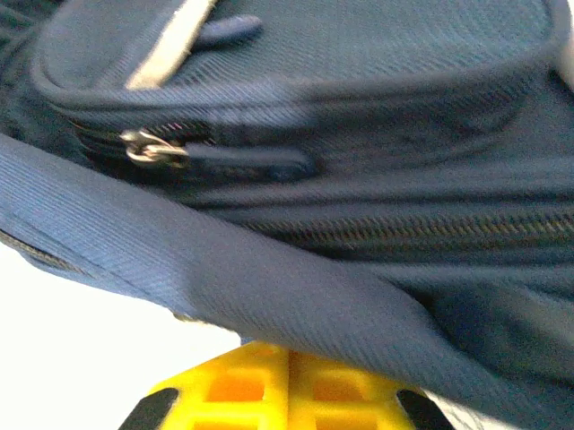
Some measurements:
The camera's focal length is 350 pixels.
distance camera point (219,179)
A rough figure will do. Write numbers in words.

Ten centimetres

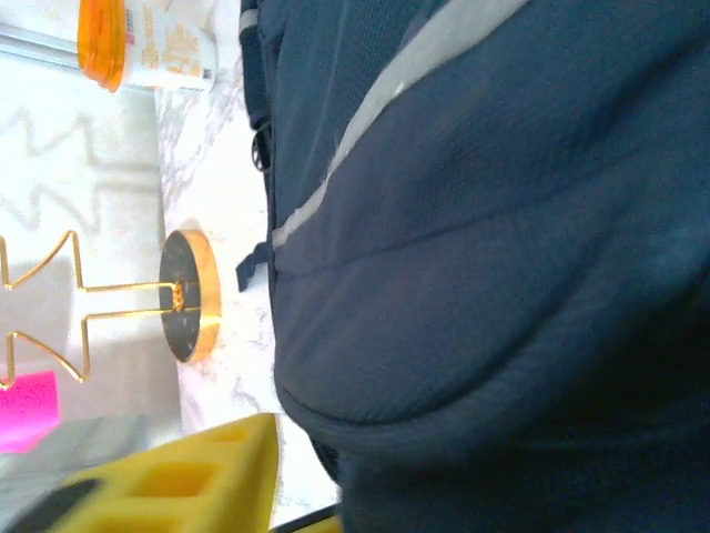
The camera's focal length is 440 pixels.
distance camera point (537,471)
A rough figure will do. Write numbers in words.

Seven centimetres

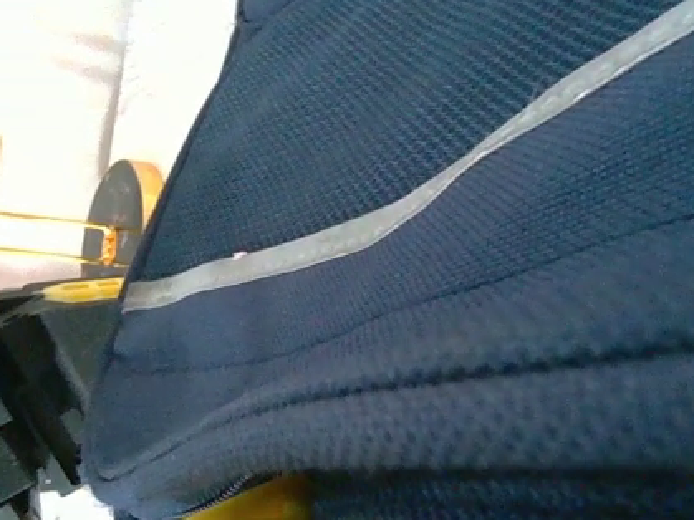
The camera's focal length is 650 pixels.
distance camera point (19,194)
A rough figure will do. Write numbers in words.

Sixty-eight centimetres

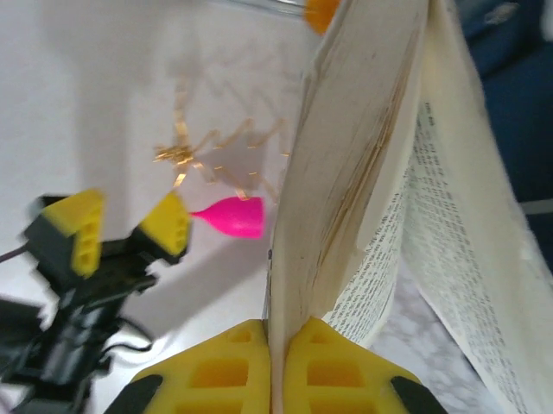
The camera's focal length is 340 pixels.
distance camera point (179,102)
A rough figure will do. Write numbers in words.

Seventy-two centimetres

